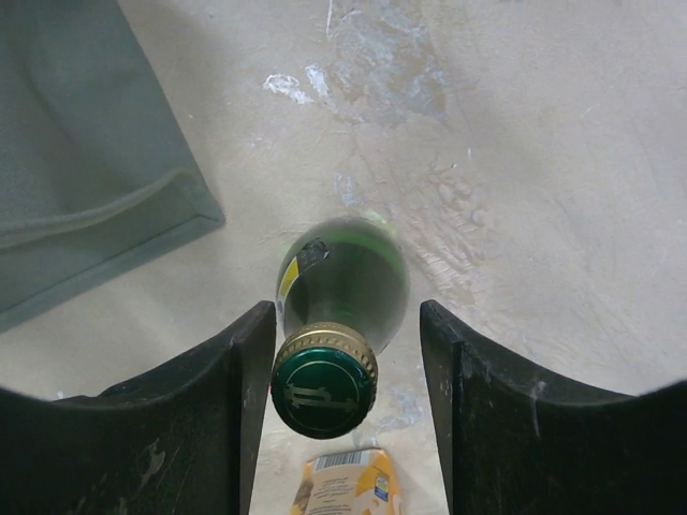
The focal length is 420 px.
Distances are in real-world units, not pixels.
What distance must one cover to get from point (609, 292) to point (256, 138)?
26.0cm

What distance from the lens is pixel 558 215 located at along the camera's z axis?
27.8cm

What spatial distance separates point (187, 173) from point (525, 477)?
0.272 metres

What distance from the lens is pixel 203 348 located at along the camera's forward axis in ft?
0.321

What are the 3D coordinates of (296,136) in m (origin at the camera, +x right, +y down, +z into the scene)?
(-0.035, -0.083, 0.276)

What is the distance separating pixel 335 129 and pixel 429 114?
62mm

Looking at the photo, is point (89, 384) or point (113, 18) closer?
point (113, 18)

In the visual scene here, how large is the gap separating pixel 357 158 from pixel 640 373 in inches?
9.77

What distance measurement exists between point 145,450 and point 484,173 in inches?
10.28

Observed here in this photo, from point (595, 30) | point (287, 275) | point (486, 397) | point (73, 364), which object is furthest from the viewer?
point (73, 364)

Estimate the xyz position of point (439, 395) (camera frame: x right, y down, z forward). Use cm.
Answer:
(2.5, 3.7, 11.8)

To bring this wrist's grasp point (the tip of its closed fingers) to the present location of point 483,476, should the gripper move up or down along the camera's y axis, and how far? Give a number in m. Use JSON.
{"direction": "down", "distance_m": 0.025}

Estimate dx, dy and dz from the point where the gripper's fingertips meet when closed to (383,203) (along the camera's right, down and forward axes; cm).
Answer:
(2.3, -5.6, 13.1)

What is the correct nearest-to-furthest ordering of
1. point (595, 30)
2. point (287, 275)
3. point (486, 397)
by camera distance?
point (486, 397)
point (287, 275)
point (595, 30)

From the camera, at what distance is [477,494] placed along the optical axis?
0.280 feet

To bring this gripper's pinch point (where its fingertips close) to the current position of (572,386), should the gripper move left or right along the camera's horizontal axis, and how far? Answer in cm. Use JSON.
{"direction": "right", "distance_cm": 4.1}

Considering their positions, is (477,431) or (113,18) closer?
(477,431)

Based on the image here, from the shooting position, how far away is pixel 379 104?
271 mm

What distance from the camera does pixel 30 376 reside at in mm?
310

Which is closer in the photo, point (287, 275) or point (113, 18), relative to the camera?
point (287, 275)

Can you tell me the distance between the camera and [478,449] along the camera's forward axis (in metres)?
0.083

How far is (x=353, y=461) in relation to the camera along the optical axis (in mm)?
293

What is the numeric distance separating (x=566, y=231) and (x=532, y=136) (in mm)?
66

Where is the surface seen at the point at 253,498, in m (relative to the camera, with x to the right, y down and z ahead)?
(-0.074, 0.181, 0.321)

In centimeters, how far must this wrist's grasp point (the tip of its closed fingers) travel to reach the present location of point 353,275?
1.5

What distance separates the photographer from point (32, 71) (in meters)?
0.263

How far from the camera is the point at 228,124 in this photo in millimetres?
276
